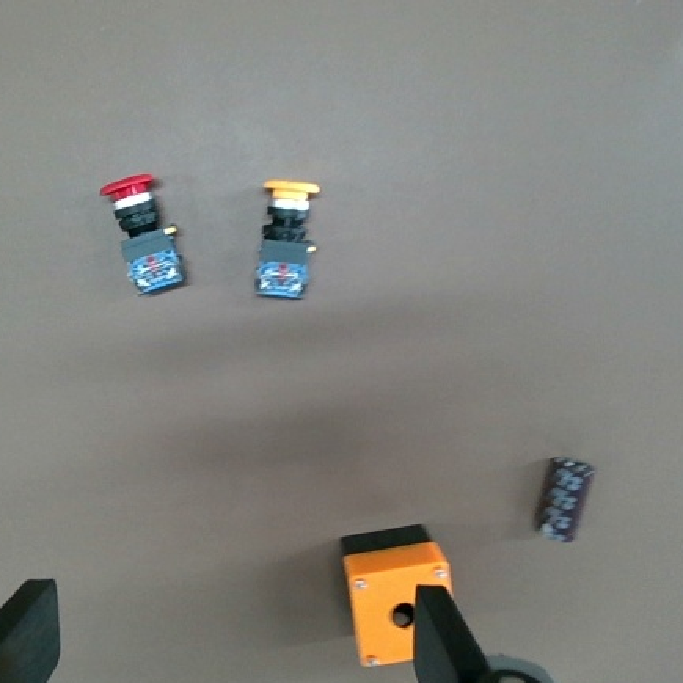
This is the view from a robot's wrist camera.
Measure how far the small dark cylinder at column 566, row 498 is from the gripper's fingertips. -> roughly 15.4 in
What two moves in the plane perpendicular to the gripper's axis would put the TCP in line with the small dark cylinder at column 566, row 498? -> right by 9.3 in, down by 2.8 in
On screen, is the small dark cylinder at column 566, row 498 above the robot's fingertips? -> yes
